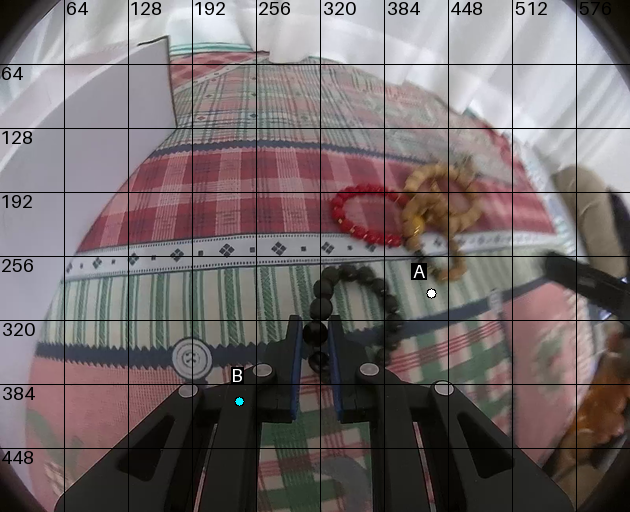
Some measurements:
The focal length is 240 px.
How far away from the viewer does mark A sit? 16.5 centimetres
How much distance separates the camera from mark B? 6.0 centimetres
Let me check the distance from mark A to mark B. 15.3 centimetres
